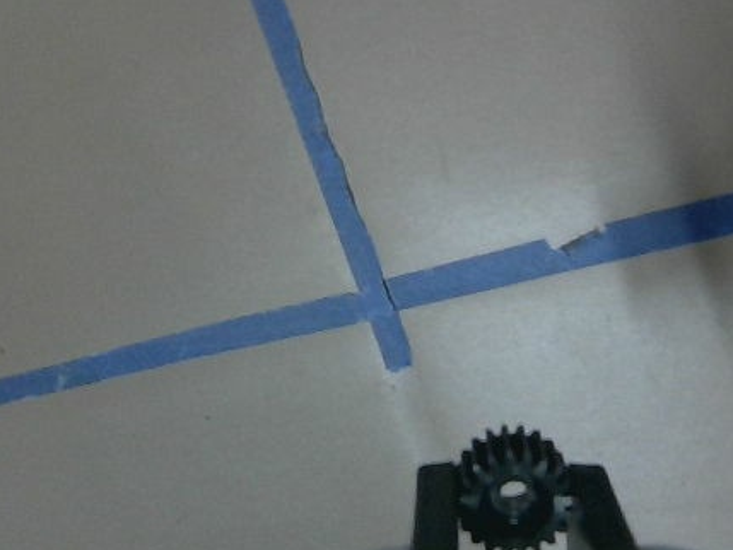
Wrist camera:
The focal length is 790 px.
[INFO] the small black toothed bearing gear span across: 20 mm.
